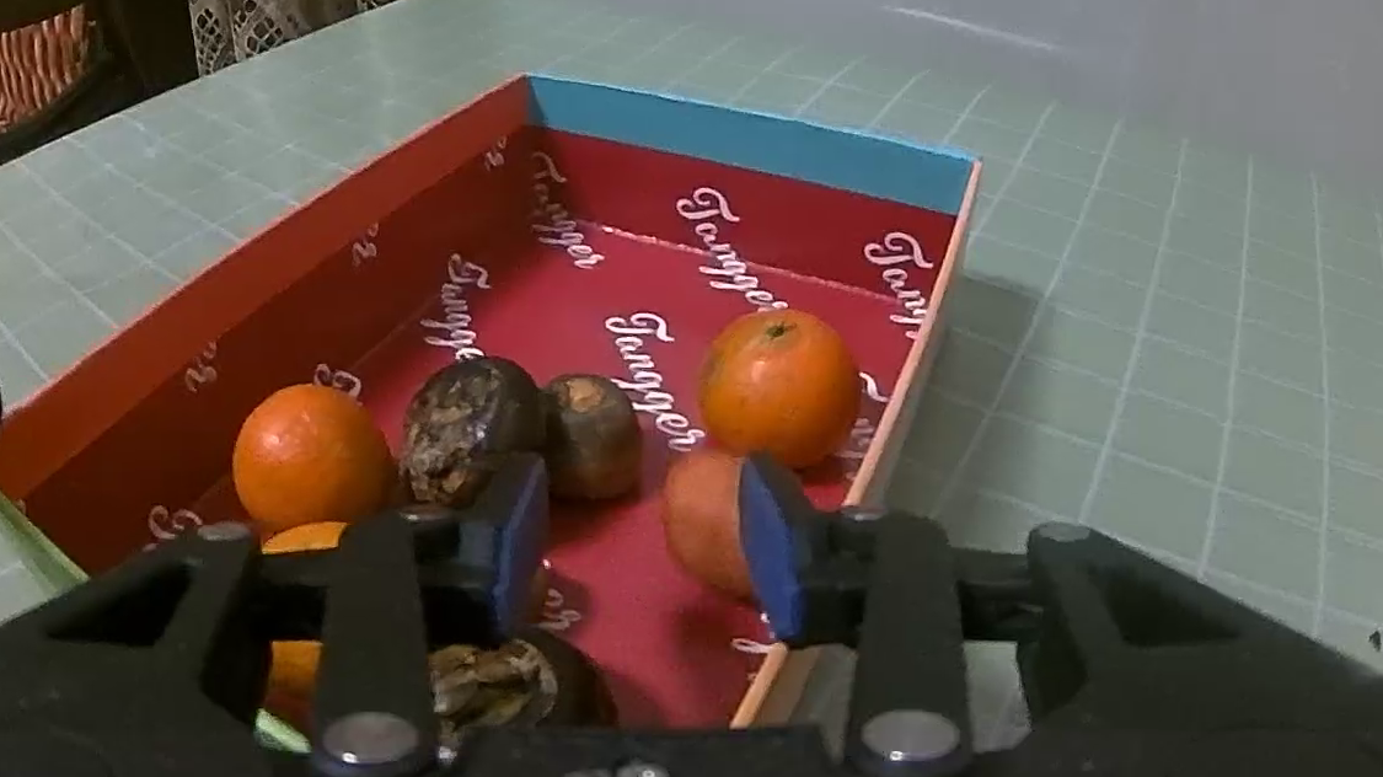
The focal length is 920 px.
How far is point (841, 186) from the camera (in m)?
0.30
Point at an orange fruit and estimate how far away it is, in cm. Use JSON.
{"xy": [778, 375], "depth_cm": 22.4}
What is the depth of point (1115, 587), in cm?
7.6
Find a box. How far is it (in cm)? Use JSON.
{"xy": [559, 225], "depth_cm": 35.1}
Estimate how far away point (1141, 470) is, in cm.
23.2
